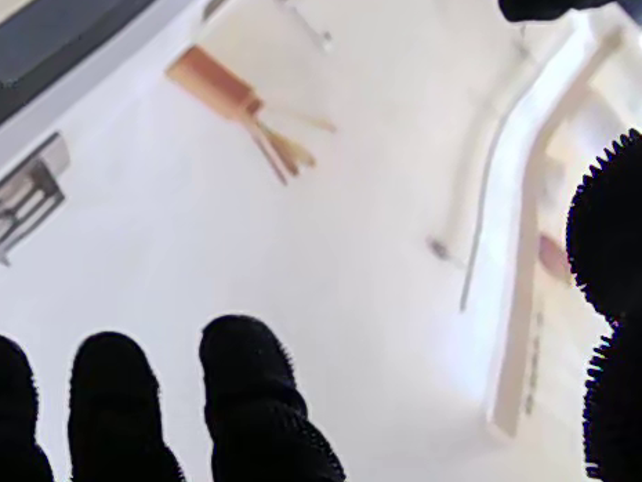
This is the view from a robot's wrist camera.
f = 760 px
- Roughly how far is the surface at (89,209) from the surface at (254,220) in the actual scene in mm?
- 140 mm.
- Estimate the distance that separates the surface at (207,21) and the surface at (334,254). Answer in mm.
- 242 mm.
- Quick one: the surface at (89,209) nearer the lens than the surface at (337,4)? Answer yes or no.
- Yes.
- What depth would a depth sensor at the camera report for the surface at (358,218) in mm?
- 674 mm.
- Estimate the distance between the camera and the surface at (207,21). Answer in mm.
- 673 mm.
- Measure the straight-line distance from the surface at (358,218) to the surface at (337,4). Answer in mm.
- 244 mm.
